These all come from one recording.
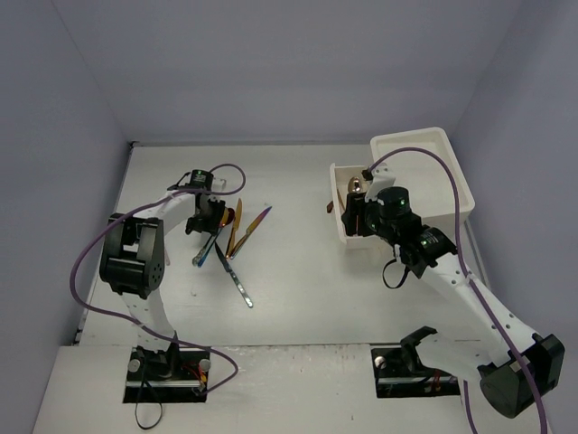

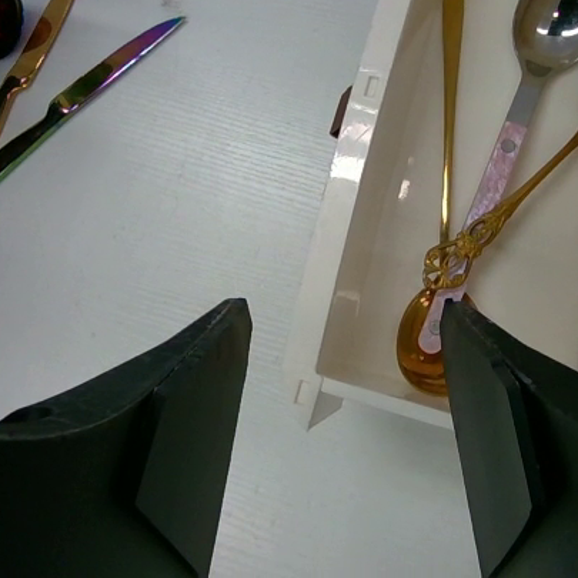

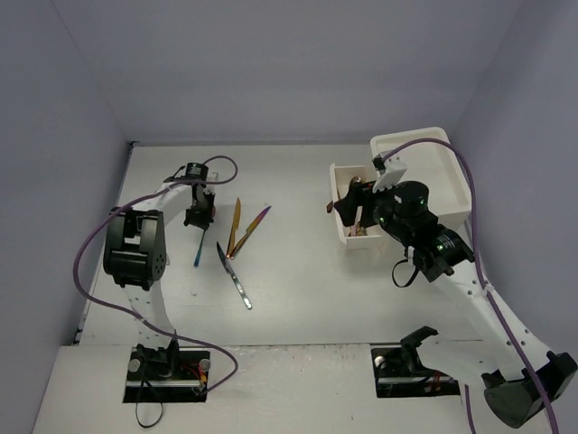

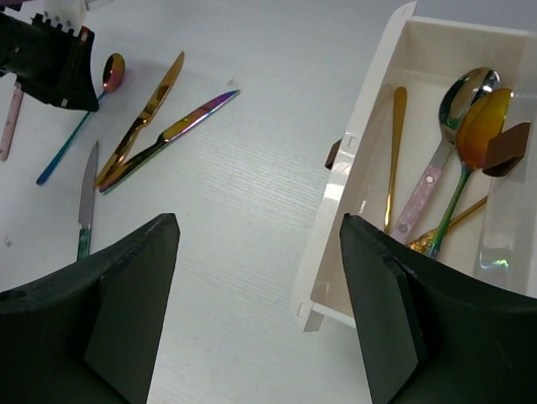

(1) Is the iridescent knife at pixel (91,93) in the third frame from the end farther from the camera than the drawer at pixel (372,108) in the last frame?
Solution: Yes
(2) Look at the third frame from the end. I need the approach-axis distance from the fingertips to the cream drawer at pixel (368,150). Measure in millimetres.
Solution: 90 millimeters
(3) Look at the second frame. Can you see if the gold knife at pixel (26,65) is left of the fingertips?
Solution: Yes
